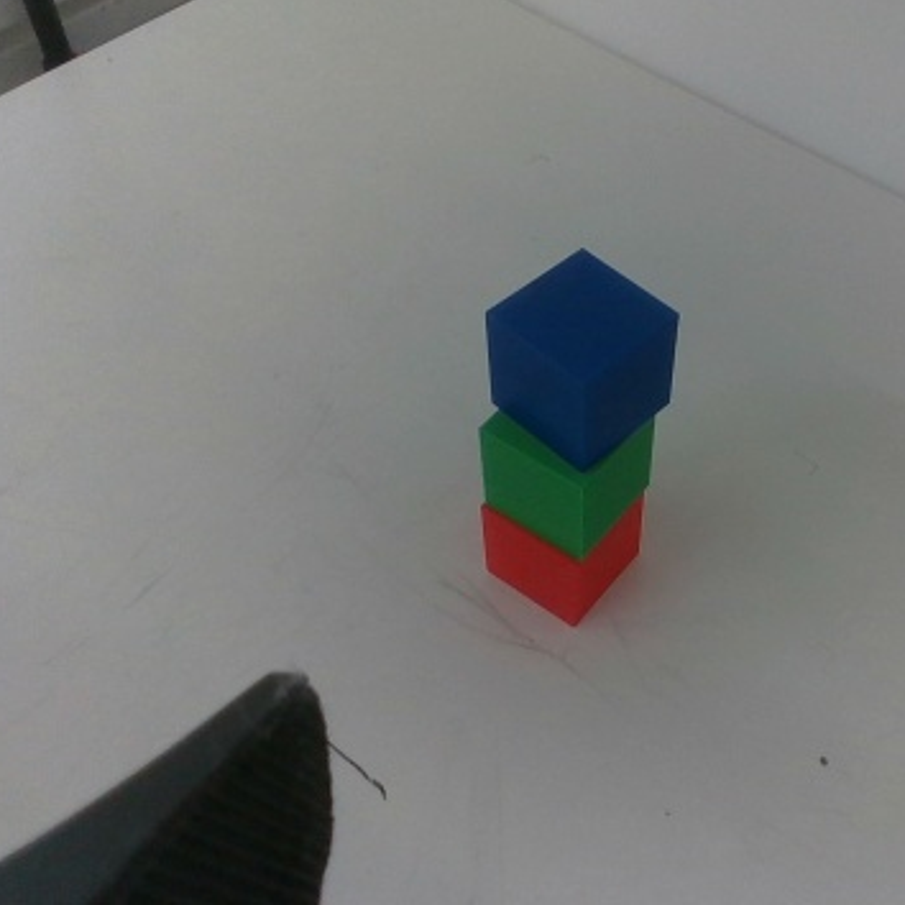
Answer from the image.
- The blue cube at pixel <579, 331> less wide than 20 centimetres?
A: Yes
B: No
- A: Yes
